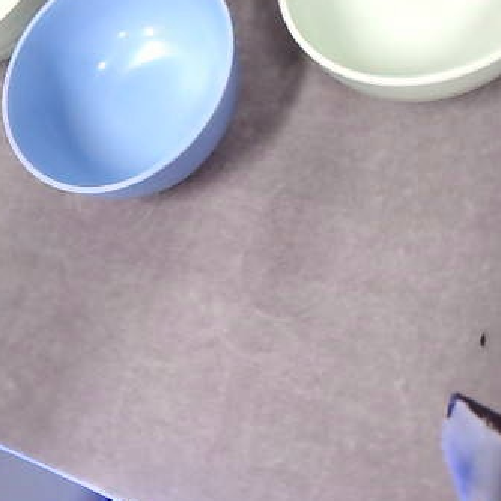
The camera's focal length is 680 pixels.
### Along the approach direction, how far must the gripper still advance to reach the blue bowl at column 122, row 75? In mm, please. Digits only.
316

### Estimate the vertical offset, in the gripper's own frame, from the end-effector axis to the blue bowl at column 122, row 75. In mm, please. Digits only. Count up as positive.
38

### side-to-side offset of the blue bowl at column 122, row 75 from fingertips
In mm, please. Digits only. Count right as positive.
-55

